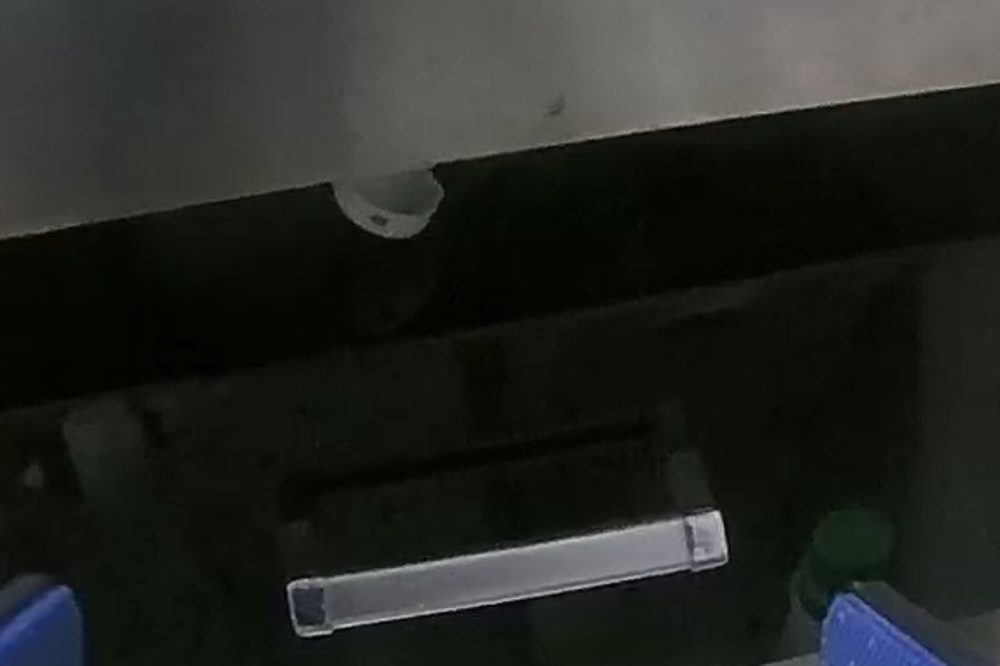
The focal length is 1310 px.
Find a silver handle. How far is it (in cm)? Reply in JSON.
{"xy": [672, 542], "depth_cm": 41.8}
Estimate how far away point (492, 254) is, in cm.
42.1
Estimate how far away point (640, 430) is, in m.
0.426
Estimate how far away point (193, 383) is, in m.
0.401
